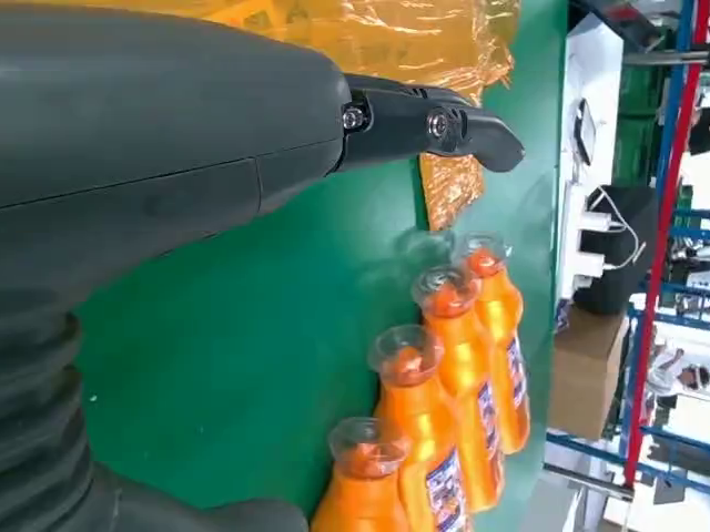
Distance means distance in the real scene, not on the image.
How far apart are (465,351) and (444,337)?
0.085ft

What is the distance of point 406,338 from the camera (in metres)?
0.411

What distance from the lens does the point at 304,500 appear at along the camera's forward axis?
1.228 ft

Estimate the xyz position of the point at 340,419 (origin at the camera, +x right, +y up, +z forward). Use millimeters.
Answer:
(-11, -126, 394)

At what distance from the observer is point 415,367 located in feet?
1.278

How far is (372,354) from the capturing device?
405mm

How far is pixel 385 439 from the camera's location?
0.375m

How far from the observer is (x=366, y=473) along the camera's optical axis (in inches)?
13.72

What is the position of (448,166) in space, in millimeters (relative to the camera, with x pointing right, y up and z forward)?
(94, 99, 468)

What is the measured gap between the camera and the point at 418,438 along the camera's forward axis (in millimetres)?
398

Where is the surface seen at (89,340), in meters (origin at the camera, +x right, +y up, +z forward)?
(-0.118, -0.033, 0.224)

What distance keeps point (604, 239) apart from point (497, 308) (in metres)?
0.533

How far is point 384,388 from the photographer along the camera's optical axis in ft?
1.314

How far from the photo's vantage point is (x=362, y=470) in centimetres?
35.0
